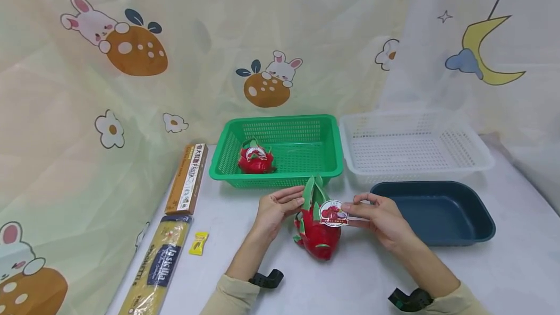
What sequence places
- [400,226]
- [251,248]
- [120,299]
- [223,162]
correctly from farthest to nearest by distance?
1. [223,162]
2. [120,299]
3. [251,248]
4. [400,226]

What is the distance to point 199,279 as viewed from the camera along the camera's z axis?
0.58 m

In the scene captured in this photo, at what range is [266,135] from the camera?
84.0 cm

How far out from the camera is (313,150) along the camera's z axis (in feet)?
2.64

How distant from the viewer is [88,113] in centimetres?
46.9

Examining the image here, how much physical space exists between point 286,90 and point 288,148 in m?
0.22

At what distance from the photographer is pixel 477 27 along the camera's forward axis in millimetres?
493

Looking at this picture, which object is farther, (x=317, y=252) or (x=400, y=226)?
(x=317, y=252)

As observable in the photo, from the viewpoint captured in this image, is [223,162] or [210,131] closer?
[223,162]

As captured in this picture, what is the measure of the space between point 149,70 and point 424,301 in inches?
31.19

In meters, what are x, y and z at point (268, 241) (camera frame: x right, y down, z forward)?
(-0.024, 0.194, 0.521)

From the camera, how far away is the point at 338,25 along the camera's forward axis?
1.709 feet

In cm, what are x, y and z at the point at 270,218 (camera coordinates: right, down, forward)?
(-1.9, 13.8, 51.4)

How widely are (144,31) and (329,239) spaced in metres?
0.65

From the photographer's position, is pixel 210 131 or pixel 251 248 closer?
pixel 251 248

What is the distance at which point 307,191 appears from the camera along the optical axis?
0.56 meters

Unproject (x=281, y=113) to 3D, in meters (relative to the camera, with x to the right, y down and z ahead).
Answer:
(0.006, -0.152, 0.773)

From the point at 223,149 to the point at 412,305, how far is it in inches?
22.54

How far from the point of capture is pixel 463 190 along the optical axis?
563 mm

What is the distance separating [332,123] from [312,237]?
38.1 centimetres

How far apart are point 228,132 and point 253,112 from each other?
102 mm

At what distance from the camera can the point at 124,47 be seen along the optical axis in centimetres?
57.1

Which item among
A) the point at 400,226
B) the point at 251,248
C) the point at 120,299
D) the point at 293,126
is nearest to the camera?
the point at 400,226
